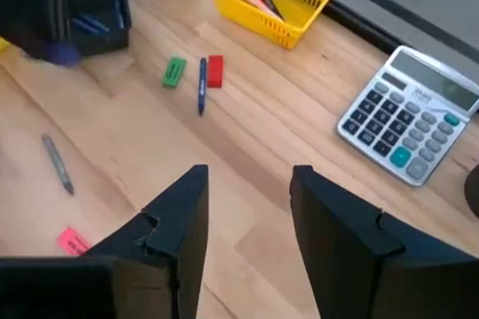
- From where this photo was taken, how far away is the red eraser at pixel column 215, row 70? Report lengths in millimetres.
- roughly 503 mm
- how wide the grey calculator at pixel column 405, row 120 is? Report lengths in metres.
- roughly 0.118 m
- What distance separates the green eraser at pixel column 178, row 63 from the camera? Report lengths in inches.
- roughly 20.0 in
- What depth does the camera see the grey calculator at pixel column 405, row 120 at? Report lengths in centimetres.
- roughly 44.4 cm
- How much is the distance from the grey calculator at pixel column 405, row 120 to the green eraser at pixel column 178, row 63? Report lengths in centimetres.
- roughly 30.0 cm
